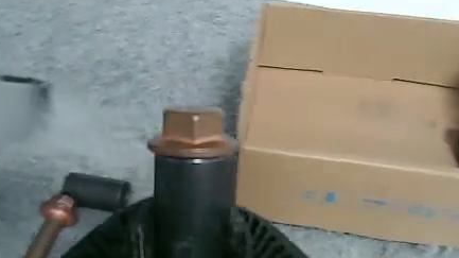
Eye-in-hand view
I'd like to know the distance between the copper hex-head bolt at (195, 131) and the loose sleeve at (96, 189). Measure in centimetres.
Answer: The 3D distance between the copper hex-head bolt at (195, 131) and the loose sleeve at (96, 189) comes to 16.9 cm.
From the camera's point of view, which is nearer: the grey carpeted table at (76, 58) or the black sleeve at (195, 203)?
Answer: Comparing the grey carpeted table at (76, 58) and the black sleeve at (195, 203), the smaller distance from the camera belongs to the black sleeve.
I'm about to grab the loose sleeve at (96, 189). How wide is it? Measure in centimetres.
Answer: A gripper closing on the loose sleeve at (96, 189) needs an opening of about 1.7 cm.
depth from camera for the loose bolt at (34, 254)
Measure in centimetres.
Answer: From where the picture was taken, the loose bolt at (34, 254) is about 23.1 cm away.
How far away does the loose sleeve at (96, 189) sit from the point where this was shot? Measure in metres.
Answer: The range from the camera to the loose sleeve at (96, 189) is 0.255 m.
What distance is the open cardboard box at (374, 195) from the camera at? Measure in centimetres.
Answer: The open cardboard box at (374, 195) has a depth from the camera of 22.5 cm.
